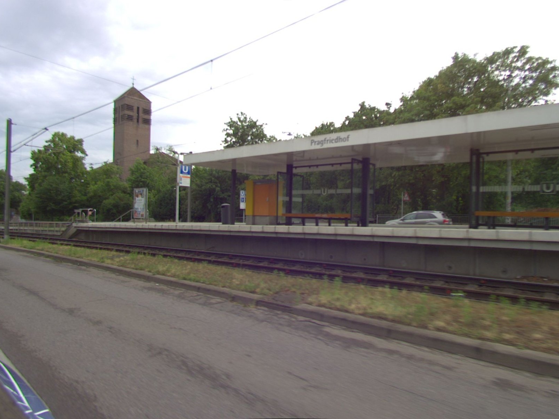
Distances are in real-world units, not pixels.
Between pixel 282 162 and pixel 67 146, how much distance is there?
261 ft

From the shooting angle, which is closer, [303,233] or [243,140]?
[303,233]

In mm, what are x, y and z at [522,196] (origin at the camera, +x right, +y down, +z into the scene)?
(6774, -354, 9487)

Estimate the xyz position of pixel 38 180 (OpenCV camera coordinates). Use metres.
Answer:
(-45.65, -5.39, 67.47)

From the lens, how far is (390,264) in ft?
32.1

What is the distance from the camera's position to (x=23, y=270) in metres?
10.5

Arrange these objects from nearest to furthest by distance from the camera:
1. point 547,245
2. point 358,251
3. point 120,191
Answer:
point 547,245, point 358,251, point 120,191

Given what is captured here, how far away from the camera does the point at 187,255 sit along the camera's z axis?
13837 mm

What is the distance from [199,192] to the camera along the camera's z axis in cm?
4435

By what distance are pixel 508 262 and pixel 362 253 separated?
12.2 feet

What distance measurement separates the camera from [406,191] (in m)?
32.8

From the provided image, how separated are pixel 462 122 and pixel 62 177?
7701cm

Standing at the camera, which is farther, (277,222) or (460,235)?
(277,222)

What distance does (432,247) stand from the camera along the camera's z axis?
8990mm

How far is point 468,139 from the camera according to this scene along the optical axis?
9.24 meters

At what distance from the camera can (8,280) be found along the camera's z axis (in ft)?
28.7

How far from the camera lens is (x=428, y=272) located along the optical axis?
29.8 ft

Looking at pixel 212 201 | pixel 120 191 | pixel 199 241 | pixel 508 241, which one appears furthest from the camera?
pixel 120 191

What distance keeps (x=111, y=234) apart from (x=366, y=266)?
16.9m

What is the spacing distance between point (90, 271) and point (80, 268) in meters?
0.91

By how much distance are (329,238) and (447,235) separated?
335cm

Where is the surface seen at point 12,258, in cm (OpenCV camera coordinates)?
(-1037, 187, 1388)

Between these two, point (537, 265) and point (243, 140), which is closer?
point (537, 265)
